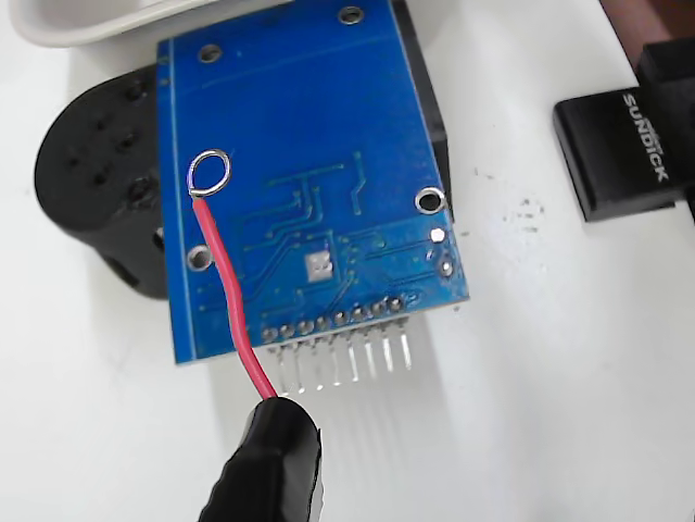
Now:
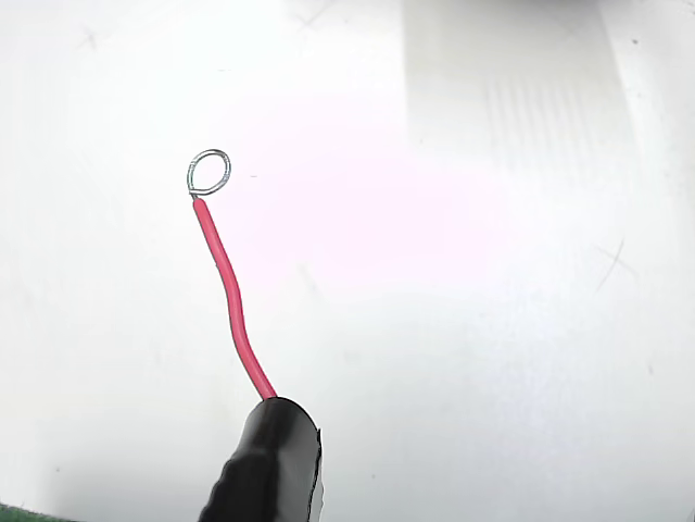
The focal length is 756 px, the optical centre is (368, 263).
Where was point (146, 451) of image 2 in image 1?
out of view
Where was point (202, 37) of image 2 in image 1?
[28, 391]
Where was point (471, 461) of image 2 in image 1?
out of view
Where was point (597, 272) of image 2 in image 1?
out of view
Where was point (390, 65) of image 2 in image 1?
[195, 408]
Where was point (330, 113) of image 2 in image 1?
[153, 474]
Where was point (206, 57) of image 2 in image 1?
[37, 415]
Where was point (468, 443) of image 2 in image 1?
out of view
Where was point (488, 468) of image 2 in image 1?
out of view
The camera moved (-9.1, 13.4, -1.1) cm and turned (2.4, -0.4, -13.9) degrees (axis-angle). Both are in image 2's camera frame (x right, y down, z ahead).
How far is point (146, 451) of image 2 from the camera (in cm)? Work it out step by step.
Same point in image 1: out of view, so can't triangulate
Depth ~ 23.9 cm
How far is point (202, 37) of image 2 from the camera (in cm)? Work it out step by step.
Same point in image 1: (28, 391)
Lens distortion: too large to triangulate
Depth ~ 31.6 cm
